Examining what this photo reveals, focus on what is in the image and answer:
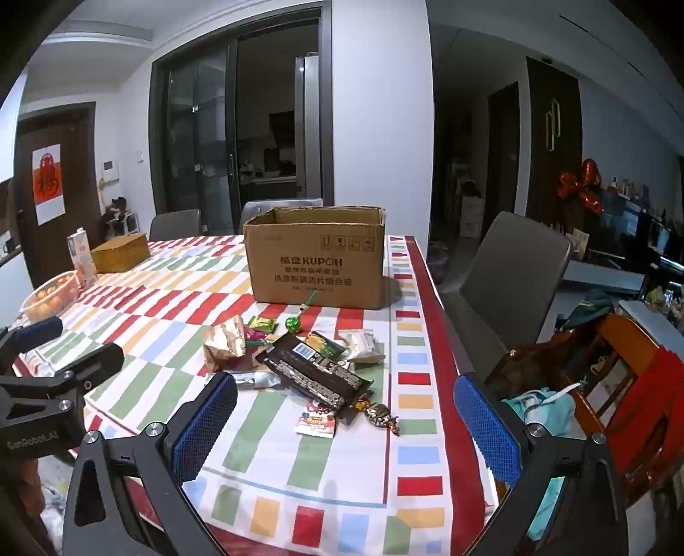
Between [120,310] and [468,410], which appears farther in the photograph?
[120,310]

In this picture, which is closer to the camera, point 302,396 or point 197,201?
point 302,396

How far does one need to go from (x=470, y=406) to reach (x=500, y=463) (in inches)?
1.19

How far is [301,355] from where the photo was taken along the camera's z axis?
0.300 meters

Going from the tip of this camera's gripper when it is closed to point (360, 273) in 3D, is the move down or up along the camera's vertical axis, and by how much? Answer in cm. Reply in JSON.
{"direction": "up", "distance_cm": 6.9}

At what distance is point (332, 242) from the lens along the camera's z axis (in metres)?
0.399

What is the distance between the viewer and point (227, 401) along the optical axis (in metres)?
0.094

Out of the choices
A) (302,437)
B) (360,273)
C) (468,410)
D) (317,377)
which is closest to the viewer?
(468,410)

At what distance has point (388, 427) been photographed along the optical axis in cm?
24.9

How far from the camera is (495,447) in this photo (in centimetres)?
6.6

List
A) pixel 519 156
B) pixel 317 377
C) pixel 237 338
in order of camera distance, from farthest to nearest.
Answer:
pixel 519 156, pixel 237 338, pixel 317 377

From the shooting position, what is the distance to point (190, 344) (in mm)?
370

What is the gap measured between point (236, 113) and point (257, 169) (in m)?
2.375

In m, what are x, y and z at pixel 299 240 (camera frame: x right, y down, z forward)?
(-0.073, -0.086, 0.406)

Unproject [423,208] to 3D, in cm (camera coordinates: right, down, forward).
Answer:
(48.1, -52.9, 152.3)

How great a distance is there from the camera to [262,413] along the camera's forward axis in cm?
26.5

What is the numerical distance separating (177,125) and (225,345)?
87.79 inches

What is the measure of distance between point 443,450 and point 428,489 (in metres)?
0.049

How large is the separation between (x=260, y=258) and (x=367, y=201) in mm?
1260

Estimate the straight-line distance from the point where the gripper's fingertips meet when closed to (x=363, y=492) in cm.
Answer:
14.6

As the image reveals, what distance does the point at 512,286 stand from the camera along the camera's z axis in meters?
0.681

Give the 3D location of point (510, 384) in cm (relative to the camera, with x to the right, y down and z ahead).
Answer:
(35.1, 19.2, 46.2)

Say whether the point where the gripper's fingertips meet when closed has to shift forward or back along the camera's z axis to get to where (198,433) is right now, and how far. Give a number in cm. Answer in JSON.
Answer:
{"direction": "back", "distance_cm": 6.1}

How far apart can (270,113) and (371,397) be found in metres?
4.147

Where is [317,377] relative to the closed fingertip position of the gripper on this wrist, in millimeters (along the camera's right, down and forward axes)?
(-32, 54, 147)

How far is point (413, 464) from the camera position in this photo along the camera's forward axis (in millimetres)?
205

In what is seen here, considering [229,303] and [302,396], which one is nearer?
[302,396]
